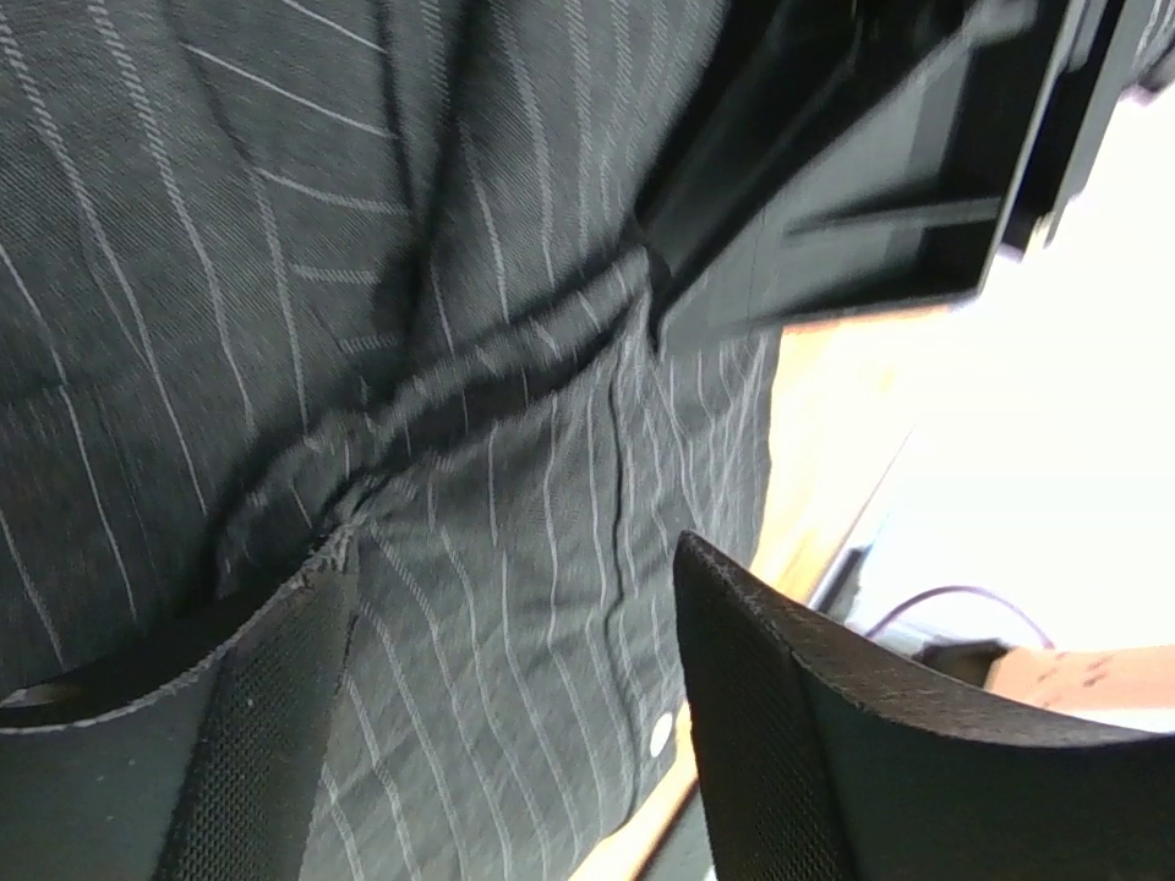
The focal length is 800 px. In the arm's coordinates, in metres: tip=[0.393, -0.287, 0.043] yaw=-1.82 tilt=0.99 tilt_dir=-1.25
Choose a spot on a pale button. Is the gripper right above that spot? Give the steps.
Pale button: pixel (665, 723)
Where the gripper would land: (405, 505)
Gap right in the picture ≈ 0.152 m
Gap up in the picture ≈ -0.171 m
Picture right, in the arm's axes = (cos(yaw), sin(yaw)) = (cos(-1.82), sin(-1.82)) = (-0.247, -0.969)
Picture up, in the arm's axes = (-sin(yaw), cos(yaw)) = (0.969, -0.247)
Move = gap right × picture right + gap up × picture up = 0.152 × (-0.247, -0.969) + (-0.171) × (0.969, -0.247) = (-0.203, -0.105) m
New position = tip + move = (0.393, -0.287) + (-0.203, -0.105) = (0.190, -0.392) m
Distance to move = √((-0.203)² + (-0.105)²) = 0.229 m
Lined up (within 0.02 m)? 0.229 ≥ 0.02, so no
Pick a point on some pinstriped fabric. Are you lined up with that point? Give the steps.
Pinstriped fabric: pixel (186, 289)
Where the gripper would land: (405, 505)
Gap right in the picture ≈ -0.040 m
Gap up in the picture ≈ 0.052 m
Picture right, in the arm's axes = (cos(yaw), sin(yaw)) = (cos(-1.82), sin(-1.82)) = (-0.247, -0.969)
Picture up, in the arm's axes = (-sin(yaw), cos(yaw)) = (0.969, -0.247)
Move = gap right × picture right + gap up × picture up = -0.040 × (-0.247, -0.969) + 0.052 × (0.969, -0.247) = (0.060, 0.026) m
New position = tip + move = (0.393, -0.287) + (0.060, 0.026) = (0.453, -0.261) m
Distance to move = √(0.060² + 0.026²) = 0.065 m
Lined up (within 0.02 m)? 0.065 ≥ 0.02, so no
